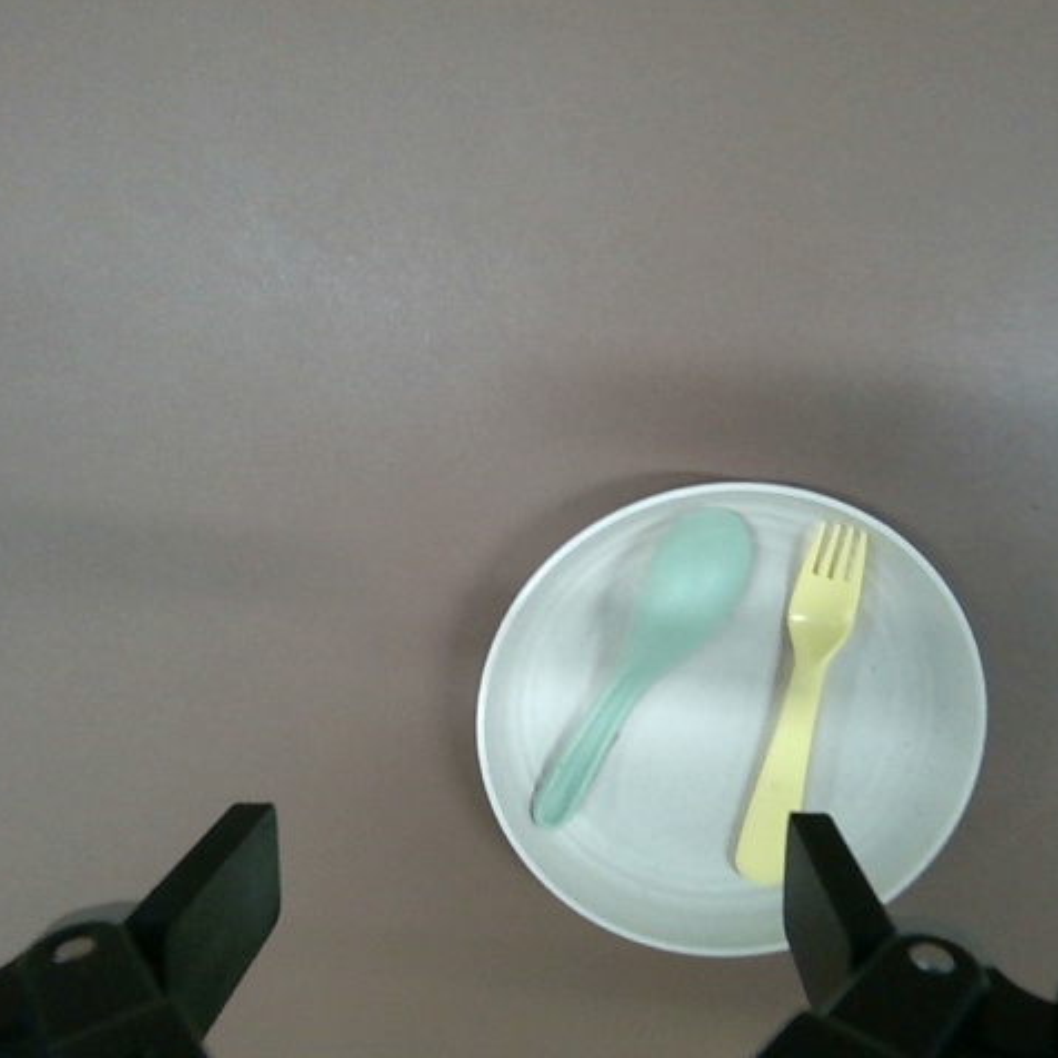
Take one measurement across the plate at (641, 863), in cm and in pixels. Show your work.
True span ~ 20.0 cm
Edge pixels: (498, 822), (961, 609)
Apparent span = sqrt((961 - 498)**2 + (822 - 609)**2) = 510 px
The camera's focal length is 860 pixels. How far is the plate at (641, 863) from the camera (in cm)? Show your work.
Distance = focal length * true span / apparent span = 860 * 20.0 / 510 = 33.7 cm
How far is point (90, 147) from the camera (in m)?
0.317
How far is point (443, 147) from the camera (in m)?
0.317
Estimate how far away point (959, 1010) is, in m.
0.097
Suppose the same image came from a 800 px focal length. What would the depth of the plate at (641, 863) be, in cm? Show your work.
Distance = focal length * true span / apparent span = 800 * 20.0 / 510 = 31.4 cm
